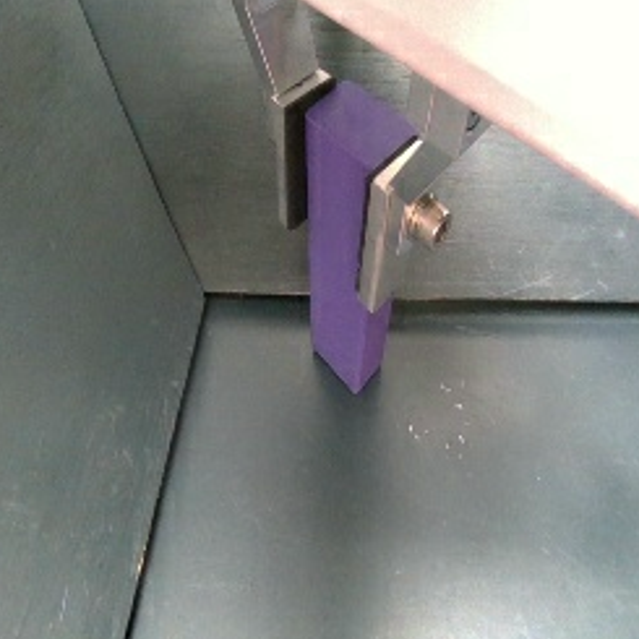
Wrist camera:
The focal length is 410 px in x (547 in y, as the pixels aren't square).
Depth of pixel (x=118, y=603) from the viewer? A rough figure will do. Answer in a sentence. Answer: The z-distance from the camera to pixel (x=118, y=603) is 15 cm.
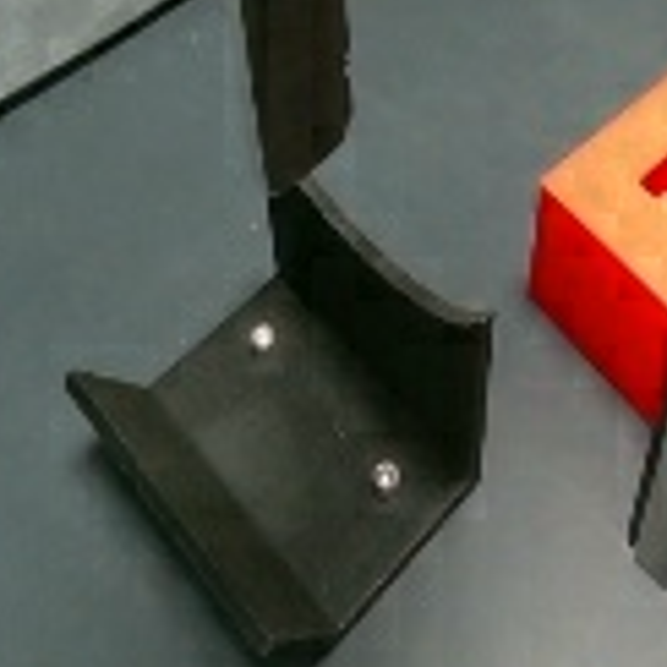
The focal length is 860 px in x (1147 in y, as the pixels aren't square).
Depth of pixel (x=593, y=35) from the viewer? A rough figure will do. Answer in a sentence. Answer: The z-distance from the camera to pixel (x=593, y=35) is 48 cm.
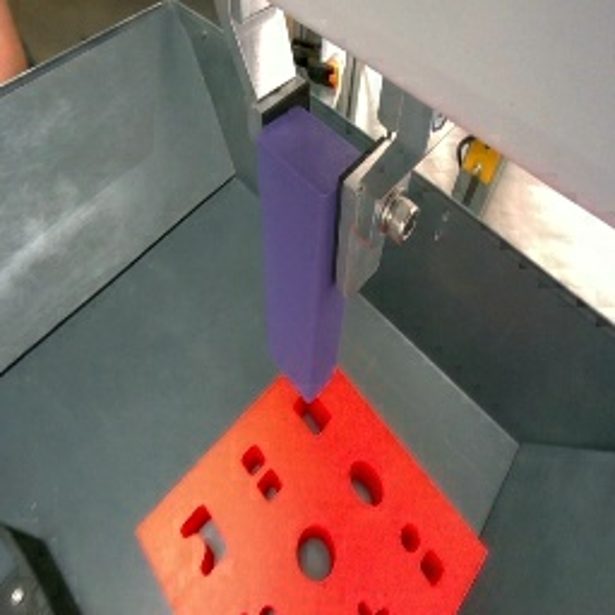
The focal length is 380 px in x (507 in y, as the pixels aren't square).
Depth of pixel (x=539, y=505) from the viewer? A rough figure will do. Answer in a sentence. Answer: The z-distance from the camera to pixel (x=539, y=505) is 37 cm.
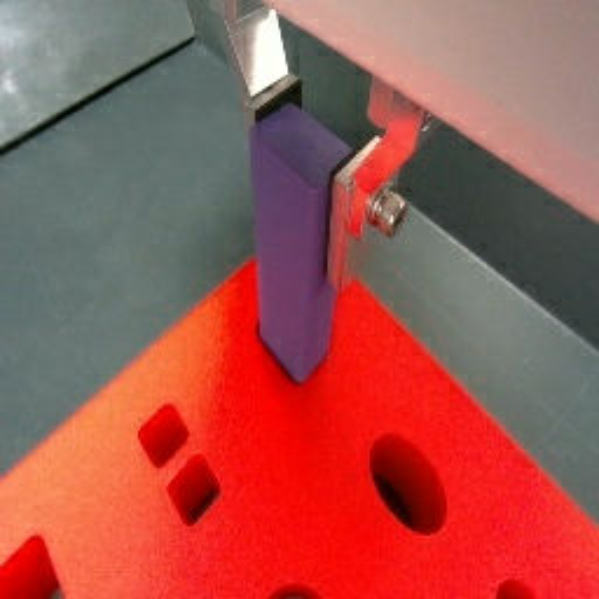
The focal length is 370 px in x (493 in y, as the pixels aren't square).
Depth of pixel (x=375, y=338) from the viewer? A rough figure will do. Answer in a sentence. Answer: The z-distance from the camera to pixel (x=375, y=338) is 19 cm.
